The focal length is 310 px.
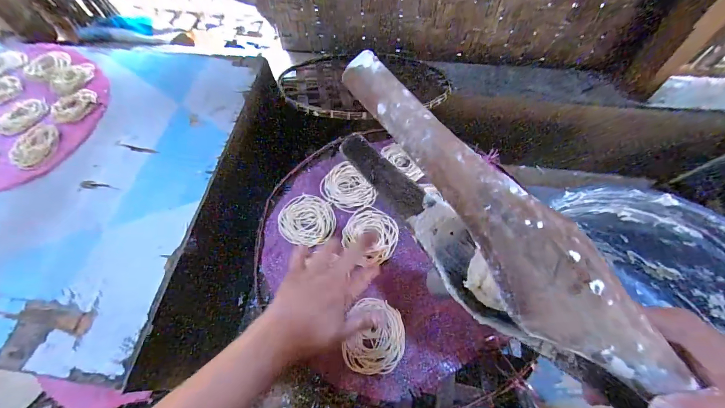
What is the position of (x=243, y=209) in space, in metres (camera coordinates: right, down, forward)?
(-0.164, 0.008, 0.429)

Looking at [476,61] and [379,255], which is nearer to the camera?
[379,255]

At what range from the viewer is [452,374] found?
334 mm

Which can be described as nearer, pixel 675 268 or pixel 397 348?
pixel 397 348

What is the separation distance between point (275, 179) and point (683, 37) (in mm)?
717

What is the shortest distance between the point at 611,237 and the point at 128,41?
123.5cm

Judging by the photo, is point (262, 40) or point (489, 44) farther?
point (262, 40)

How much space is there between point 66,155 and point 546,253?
63.9 centimetres

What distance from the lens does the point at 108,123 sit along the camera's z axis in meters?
0.497

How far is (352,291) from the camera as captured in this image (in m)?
0.330

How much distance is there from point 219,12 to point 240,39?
119 mm

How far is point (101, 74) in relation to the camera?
548 millimetres

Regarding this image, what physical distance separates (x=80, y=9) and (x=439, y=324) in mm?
1108

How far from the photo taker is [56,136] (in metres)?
0.484

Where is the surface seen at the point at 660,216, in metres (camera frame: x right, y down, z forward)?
(0.456, 0.019, 0.475)

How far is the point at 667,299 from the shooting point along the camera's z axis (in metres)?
0.529

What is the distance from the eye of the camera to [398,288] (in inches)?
15.21

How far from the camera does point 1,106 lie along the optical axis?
51.8cm

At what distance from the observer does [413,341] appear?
35.3 cm

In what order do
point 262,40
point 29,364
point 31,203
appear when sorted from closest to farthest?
point 29,364 < point 31,203 < point 262,40

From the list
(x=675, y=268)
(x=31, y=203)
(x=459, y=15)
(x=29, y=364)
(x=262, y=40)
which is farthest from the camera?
(x=262, y=40)

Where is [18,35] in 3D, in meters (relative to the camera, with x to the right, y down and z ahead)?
(-0.835, -0.409, 0.752)

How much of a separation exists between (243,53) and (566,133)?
2.695 feet
